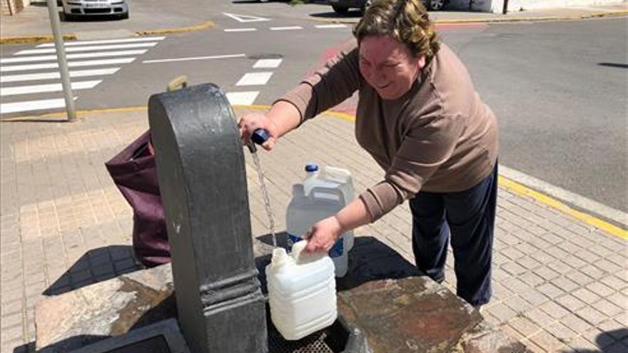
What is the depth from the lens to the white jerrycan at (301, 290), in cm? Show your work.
Opposite edges: (301, 240), (301, 338)
Real size across the view ≈ 35.6 cm
Apparent size = 338 - 240 = 98 px
Focal length ≈ 570 px
Distance from the camera = focal length × real size / apparent size = 570 × 35.6 / 98 = 207.1 cm
